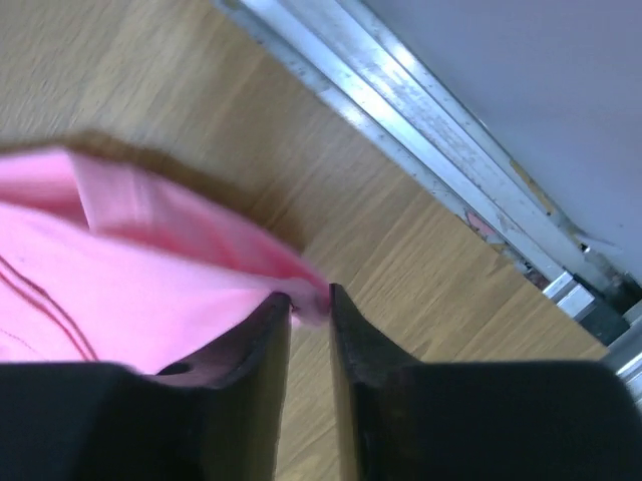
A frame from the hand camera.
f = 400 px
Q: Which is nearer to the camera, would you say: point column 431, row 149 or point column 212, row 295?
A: point column 212, row 295
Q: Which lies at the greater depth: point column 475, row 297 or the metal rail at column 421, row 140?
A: point column 475, row 297
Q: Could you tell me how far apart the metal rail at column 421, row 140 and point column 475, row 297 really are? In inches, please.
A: 3.6 inches
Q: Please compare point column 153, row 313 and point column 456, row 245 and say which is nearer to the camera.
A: point column 153, row 313
